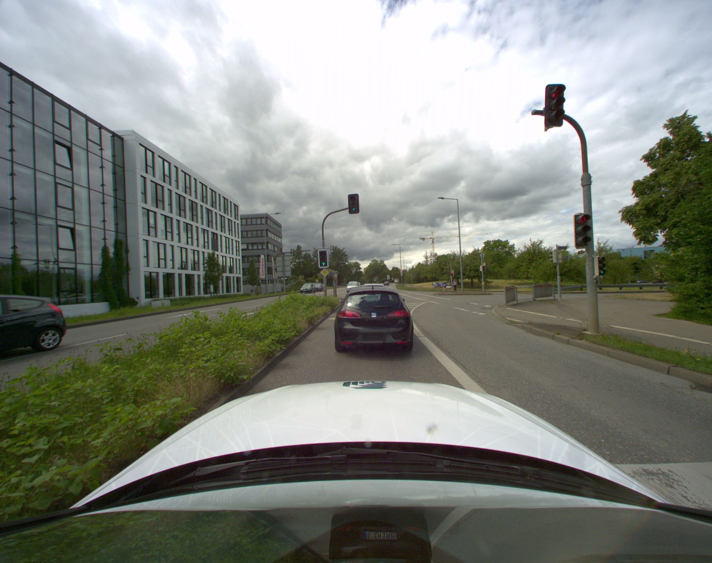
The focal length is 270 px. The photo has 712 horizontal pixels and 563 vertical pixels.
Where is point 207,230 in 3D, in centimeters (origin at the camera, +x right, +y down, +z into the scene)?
(-2418, -771, 4205)

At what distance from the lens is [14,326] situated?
600 cm

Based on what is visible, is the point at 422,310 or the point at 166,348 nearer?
the point at 166,348

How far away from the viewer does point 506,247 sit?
194ft

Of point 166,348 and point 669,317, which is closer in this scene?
point 166,348

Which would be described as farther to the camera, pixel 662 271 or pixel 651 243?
pixel 651 243

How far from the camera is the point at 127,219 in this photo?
28.6m

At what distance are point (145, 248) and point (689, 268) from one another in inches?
1621

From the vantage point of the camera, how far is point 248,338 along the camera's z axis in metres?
5.69

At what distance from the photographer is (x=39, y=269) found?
20.7 meters

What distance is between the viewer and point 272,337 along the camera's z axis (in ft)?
19.4

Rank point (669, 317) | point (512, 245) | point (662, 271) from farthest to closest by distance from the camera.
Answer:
point (512, 245) > point (662, 271) > point (669, 317)

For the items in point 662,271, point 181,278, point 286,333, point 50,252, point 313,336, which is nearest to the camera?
point 286,333

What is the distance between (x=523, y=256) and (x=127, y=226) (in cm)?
5714

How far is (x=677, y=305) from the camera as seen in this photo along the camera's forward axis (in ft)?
32.1

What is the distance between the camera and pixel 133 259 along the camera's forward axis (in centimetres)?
2856

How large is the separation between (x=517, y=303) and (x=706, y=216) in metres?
8.23

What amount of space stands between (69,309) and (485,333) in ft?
38.1

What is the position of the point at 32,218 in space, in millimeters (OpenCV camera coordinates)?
(-25531, -4726, 20688)

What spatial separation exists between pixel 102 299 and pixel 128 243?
20.6 ft

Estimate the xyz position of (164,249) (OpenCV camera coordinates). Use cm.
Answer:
(-2402, -362, 3254)

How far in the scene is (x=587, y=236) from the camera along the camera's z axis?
22.2 ft

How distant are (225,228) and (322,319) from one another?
44801 millimetres
